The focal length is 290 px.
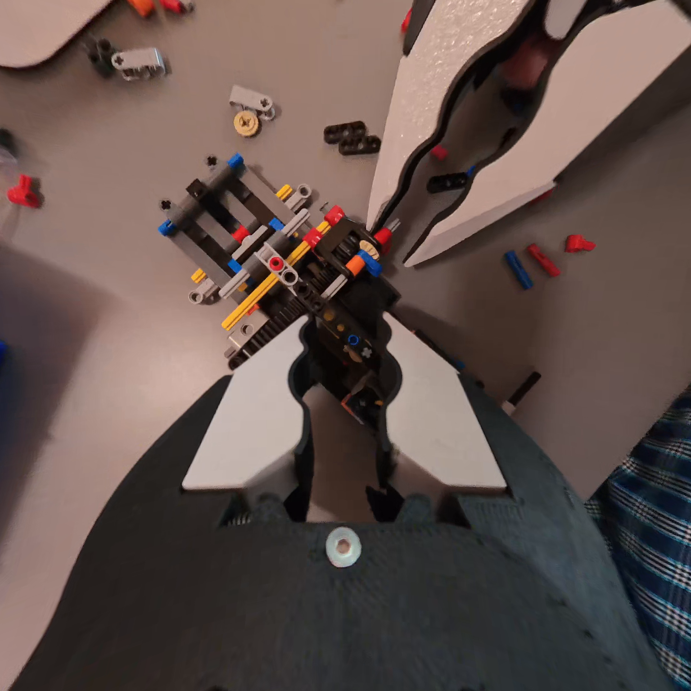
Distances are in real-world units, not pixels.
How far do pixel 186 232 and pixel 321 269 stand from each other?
0.07m

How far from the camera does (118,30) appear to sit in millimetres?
154

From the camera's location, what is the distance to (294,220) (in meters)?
0.14

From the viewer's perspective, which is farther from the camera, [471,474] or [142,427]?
[142,427]

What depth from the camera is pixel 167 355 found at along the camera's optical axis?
162 millimetres

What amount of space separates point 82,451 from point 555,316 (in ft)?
0.92

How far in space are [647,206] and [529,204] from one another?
0.238 ft

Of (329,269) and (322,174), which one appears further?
(322,174)

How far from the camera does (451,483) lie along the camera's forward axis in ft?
0.20

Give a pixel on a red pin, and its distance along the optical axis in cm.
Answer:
[542, 260], 16.6 cm

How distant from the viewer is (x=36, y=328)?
15.7cm

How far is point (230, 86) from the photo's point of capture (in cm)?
15.8

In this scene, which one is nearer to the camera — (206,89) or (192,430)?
(192,430)

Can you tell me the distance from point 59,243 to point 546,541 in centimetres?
23.6

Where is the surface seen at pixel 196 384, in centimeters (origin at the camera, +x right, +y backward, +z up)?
(-8.4, -16.3, -2.2)

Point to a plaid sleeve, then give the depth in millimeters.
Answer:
[650, 523], 161 millimeters

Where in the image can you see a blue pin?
(518, 270)

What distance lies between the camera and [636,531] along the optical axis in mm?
167

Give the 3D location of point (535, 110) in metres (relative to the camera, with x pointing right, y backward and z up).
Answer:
(0.062, -0.094, 0.076)

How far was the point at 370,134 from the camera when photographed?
0.16 meters
